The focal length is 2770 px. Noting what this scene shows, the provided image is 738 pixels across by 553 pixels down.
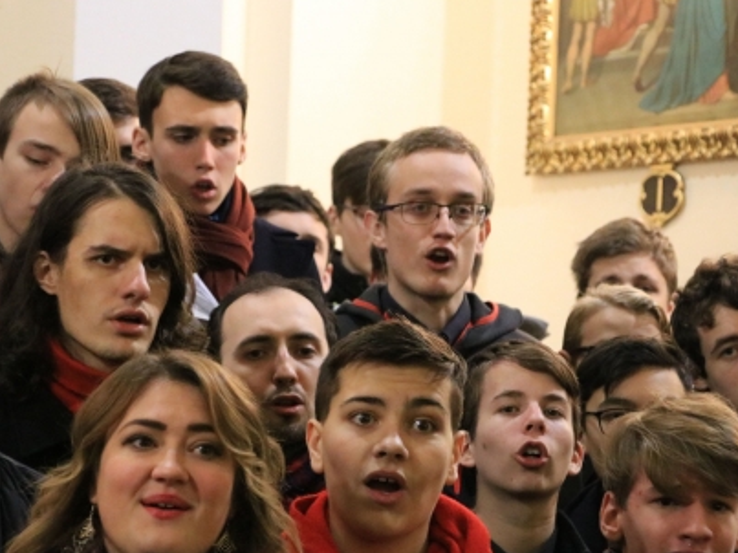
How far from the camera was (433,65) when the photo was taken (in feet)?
44.5

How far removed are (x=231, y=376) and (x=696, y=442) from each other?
1.05 m

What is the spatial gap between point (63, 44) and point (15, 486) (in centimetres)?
507

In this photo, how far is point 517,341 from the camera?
6.57 meters

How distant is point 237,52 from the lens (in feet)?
40.0

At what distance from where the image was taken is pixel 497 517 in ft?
20.2

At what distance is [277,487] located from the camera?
561 centimetres

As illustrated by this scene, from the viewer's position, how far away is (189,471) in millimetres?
4889

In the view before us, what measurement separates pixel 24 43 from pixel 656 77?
10.6 ft

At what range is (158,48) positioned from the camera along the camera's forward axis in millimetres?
10463

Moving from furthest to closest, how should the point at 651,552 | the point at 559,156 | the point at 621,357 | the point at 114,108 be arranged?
the point at 559,156, the point at 114,108, the point at 621,357, the point at 651,552

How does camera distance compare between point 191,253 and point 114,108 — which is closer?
point 191,253

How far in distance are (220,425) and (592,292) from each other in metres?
2.98

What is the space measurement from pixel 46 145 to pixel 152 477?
224cm

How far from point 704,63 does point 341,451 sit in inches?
268

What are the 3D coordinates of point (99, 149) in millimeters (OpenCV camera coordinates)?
(-682, -322, 7016)

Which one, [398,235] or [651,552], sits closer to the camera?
[651,552]

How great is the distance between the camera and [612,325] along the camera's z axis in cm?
751

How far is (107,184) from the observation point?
20.4 feet

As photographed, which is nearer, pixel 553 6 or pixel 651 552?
pixel 651 552

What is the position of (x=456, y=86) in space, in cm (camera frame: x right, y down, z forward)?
(43, -93, 1359)

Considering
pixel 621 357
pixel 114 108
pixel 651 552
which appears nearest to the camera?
pixel 651 552

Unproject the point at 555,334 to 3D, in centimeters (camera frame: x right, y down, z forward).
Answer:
(86, 27, 1272)
